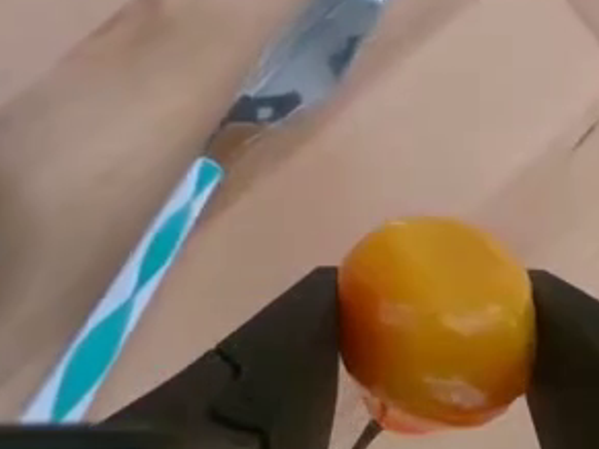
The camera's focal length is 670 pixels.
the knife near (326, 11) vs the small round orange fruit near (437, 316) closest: small round orange fruit
